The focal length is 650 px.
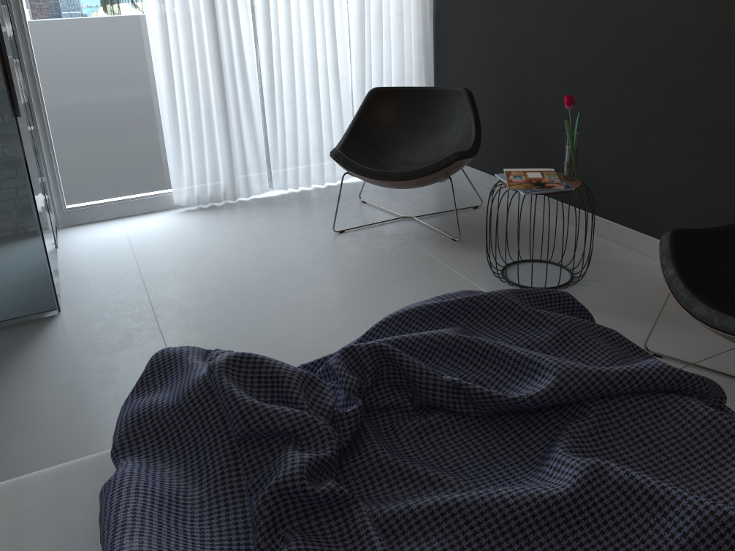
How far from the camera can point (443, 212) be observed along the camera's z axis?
3.68 metres

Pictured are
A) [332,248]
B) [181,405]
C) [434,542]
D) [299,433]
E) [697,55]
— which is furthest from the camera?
[332,248]

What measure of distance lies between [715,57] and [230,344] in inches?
85.8

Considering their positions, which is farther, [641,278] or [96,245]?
[96,245]

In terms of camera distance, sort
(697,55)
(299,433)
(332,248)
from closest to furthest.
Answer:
1. (299,433)
2. (697,55)
3. (332,248)

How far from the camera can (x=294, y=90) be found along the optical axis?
3.94m

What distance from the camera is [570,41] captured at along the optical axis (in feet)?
10.3

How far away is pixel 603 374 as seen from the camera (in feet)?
3.47

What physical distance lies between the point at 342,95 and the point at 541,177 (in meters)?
1.85

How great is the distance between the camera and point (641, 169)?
115 inches

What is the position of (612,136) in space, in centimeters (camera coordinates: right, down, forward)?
(117, -66, 303)

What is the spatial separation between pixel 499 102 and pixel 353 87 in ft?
3.20

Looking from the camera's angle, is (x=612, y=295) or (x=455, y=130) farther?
(x=455, y=130)

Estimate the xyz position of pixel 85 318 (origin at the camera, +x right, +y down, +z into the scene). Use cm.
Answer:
(-117, 18, 270)

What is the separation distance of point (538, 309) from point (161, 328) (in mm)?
1721

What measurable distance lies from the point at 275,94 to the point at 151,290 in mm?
1632

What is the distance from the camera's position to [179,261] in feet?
10.5

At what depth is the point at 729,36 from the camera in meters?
2.38

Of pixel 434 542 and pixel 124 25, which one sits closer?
pixel 434 542

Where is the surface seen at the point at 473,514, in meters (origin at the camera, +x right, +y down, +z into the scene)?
(0.14, 0.32, 0.91)

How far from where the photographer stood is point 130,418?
112cm

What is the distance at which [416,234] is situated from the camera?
11.2 ft

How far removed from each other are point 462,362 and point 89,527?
26.6 inches
